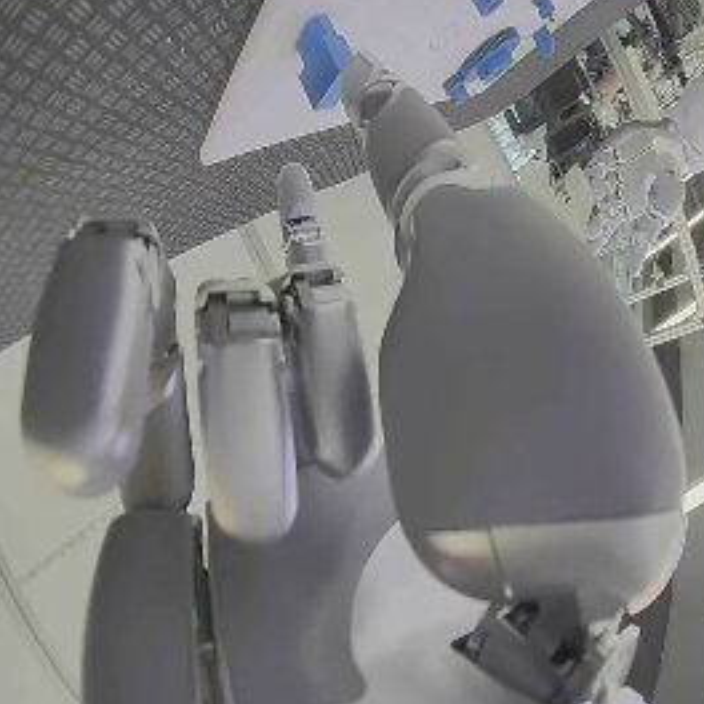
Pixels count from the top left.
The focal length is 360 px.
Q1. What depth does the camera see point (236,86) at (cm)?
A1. Roughly 13.1 cm.

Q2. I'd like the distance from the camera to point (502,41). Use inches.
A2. Roughly 9.0 in.

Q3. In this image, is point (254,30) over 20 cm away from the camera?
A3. No.

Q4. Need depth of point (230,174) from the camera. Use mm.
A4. Roughly 224 mm.

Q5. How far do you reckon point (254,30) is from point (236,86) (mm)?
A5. Roughly 29 mm.

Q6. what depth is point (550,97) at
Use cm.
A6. Roughly 152.4 cm.

